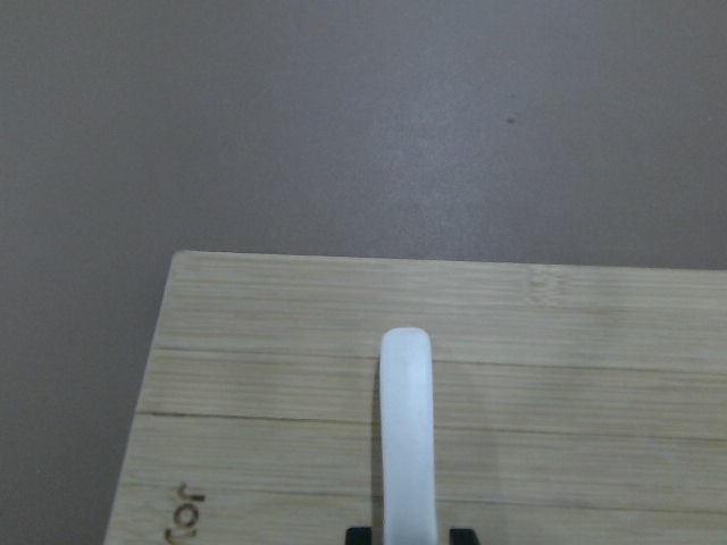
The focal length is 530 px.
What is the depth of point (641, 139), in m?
0.253
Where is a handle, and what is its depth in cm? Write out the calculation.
Position in the image: (407, 397)
Endpoints: (382, 437), (433, 436)
Apparent size = √((433 − 382)² + (437 − 436)²) = 51 px
True size ≈ 1.5 cm
Depth = focal length × true size ÷ apparent size = 530 × 1.5 ÷ 51 = 15.6 cm
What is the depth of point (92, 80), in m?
0.270
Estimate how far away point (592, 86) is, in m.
0.269
